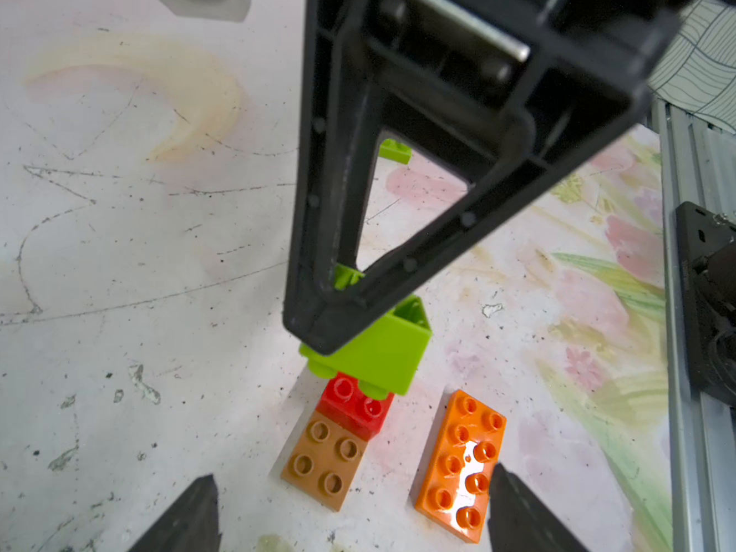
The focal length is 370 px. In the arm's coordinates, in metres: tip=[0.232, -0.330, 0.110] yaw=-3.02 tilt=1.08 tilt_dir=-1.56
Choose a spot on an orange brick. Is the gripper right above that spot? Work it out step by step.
Orange brick: pixel (465, 464)
Where the gripper would land: (313, 525)
Offset right in the picture ≈ 0.078 m
Offset up in the picture ≈ 0.025 m
Picture right, in the arm's axes = (cos(yaw), sin(yaw)) = (cos(-3.02), sin(-3.02)) = (-0.993, -0.121)
Picture up, in the arm's axes = (-sin(yaw), cos(yaw)) = (0.121, -0.993)
Move = offset right · picture right + offset up · picture up = 0.078 · (-0.993, -0.121) + 0.025 · (0.121, -0.993) = (-0.074, -0.034) m
New position = tip + move = (0.232, -0.330) + (-0.074, -0.034) = (0.158, -0.364) m
Length of the move = √((-0.074)² + (-0.034)²) = 0.081 m
Lined up (within 0.02 m)? 0.081 ≥ 0.02, so no
